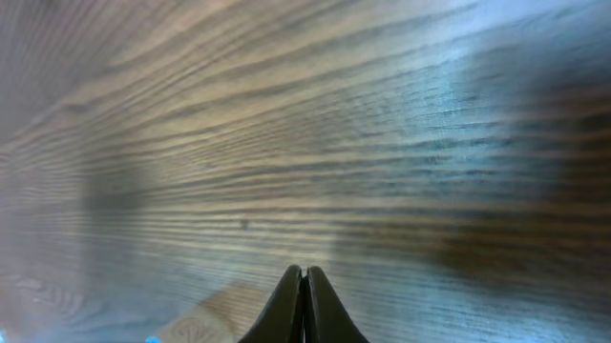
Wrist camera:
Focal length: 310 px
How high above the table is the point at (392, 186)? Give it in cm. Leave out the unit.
0.0

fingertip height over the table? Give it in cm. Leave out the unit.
2.1

